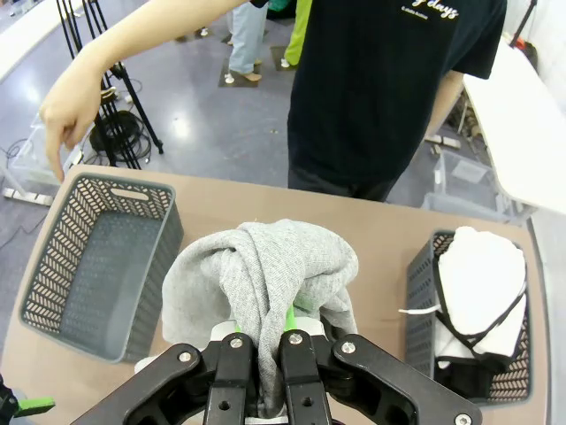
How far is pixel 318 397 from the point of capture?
7.7cm

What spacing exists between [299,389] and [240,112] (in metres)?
2.112

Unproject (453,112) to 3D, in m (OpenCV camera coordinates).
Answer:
(1.324, -0.836, 2.159)

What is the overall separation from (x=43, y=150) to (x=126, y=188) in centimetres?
188.4

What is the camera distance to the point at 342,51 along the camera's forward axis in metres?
0.499

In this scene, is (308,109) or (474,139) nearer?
(308,109)

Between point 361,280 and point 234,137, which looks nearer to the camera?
point 361,280

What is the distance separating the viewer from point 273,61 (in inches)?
92.24

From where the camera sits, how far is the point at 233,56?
6.497 ft

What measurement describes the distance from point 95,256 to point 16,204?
67.64 inches

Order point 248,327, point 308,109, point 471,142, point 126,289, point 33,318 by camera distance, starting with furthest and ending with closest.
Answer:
point 471,142 > point 308,109 > point 126,289 > point 33,318 > point 248,327

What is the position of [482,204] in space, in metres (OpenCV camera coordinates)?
(1.274, -0.100, 1.778)

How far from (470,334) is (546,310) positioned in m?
1.730

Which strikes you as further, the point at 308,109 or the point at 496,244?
the point at 308,109

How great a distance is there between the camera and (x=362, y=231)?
0.641 m

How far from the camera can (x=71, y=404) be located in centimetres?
42.9

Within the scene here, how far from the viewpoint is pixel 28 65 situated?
234.6 cm

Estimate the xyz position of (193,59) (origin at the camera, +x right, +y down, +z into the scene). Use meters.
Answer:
(-0.731, -1.309, 2.327)

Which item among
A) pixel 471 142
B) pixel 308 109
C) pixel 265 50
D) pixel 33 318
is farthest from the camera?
pixel 265 50

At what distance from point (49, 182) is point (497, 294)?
7.276 feet

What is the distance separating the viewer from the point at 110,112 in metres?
1.207

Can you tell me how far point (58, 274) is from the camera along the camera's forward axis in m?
0.495

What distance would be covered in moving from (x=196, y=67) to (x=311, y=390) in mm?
2614
